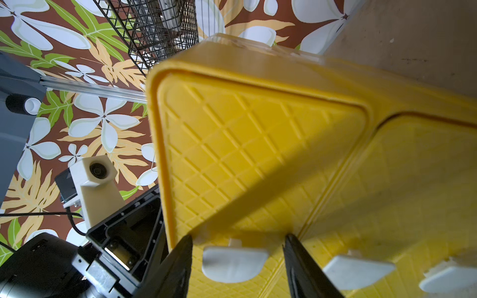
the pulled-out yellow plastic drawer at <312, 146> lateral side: right
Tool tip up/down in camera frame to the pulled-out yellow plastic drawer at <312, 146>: up
